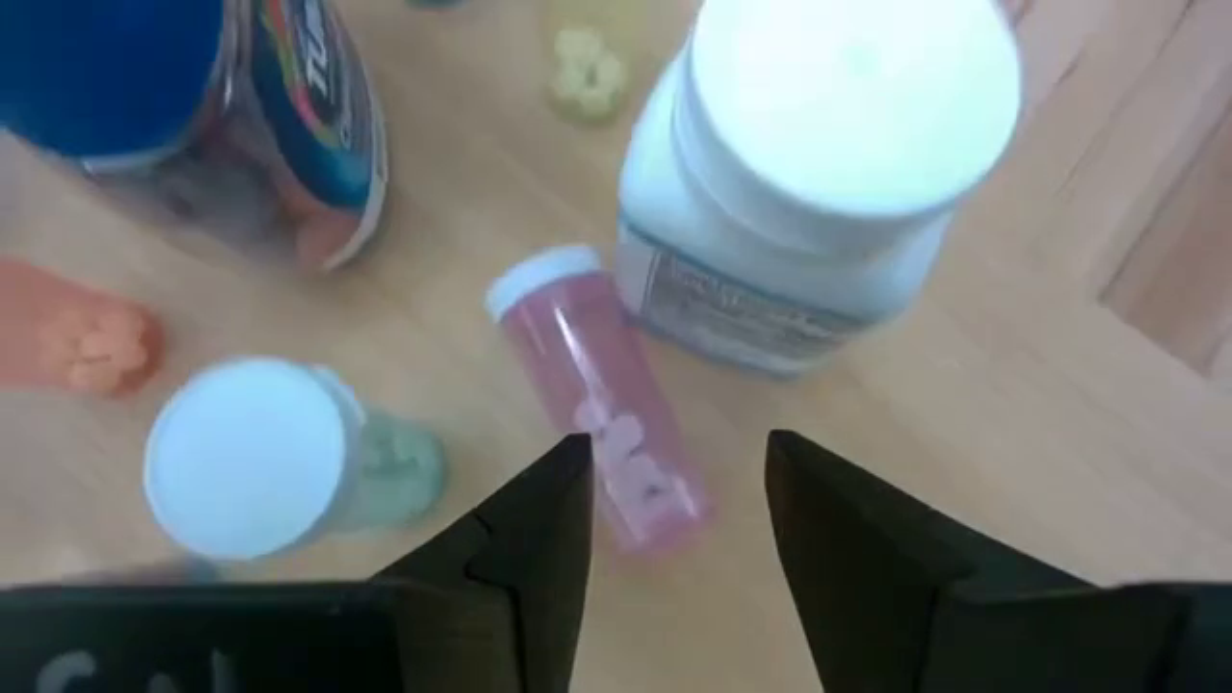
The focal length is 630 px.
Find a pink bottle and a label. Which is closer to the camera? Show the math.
Pink bottle: at (553, 301), depth ≈ 13.8 cm
Label: at (745, 326), depth ≈ 11.2 cm
Depths: 11.2 < 13.8
Answer: label
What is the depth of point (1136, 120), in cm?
21.9
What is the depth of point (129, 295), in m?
0.147
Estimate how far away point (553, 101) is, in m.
0.158
